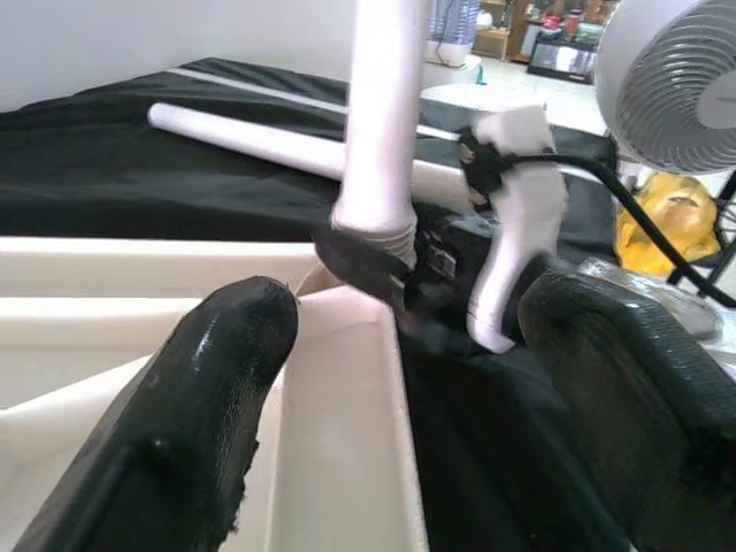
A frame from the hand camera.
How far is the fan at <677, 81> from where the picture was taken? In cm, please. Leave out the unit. 37.5
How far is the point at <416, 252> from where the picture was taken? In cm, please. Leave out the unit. 25.3
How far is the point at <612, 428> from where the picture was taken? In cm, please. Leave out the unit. 7.0
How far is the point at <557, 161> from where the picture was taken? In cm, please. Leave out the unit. 19.3
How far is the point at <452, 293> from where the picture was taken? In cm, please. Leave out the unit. 23.9
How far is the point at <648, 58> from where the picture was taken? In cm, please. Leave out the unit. 37.0
